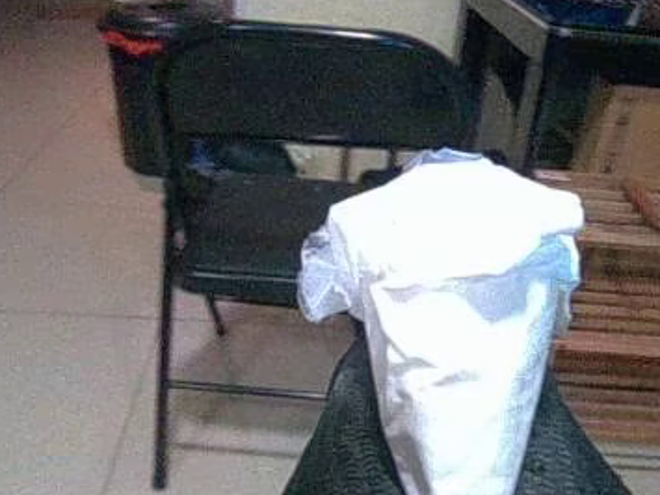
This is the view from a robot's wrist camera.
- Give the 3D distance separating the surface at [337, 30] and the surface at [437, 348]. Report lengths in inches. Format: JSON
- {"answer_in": 32.7}
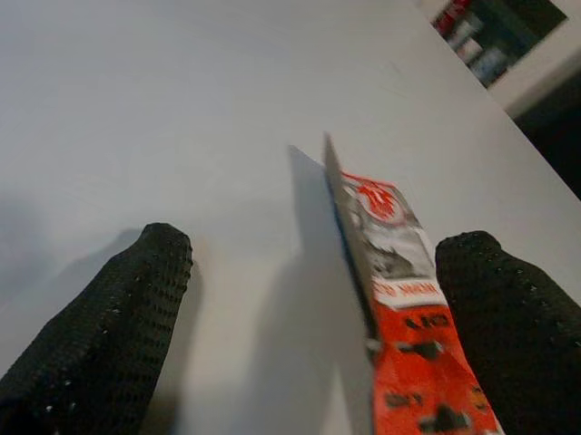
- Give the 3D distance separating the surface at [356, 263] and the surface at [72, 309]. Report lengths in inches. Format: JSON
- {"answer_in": 3.7}
